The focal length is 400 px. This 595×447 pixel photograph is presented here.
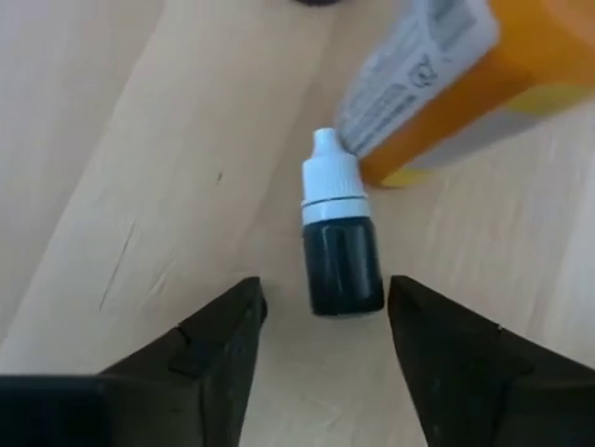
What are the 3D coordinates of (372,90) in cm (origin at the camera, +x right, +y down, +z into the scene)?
(1.5, -2.7, 8.1)

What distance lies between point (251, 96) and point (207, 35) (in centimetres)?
2.0

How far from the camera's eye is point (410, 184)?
0.113 meters

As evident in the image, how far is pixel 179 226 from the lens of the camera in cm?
10.3

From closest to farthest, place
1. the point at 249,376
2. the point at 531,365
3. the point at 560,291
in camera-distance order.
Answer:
the point at 531,365 < the point at 249,376 < the point at 560,291

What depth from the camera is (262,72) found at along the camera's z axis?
110 mm

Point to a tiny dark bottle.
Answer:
(339,242)

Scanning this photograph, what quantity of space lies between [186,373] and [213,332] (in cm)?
1.4

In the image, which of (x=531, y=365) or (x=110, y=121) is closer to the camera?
(x=531, y=365)

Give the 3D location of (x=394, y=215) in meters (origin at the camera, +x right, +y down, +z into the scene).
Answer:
(0.027, -0.002, 0.112)

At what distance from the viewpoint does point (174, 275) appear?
0.101m

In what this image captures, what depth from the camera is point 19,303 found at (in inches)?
3.73

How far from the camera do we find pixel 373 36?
4.59 inches

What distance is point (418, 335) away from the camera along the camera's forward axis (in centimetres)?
8.8

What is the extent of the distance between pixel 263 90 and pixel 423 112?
2.07 inches

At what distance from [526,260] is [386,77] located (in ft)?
0.247

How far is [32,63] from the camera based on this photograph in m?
0.101

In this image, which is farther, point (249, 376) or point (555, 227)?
point (555, 227)
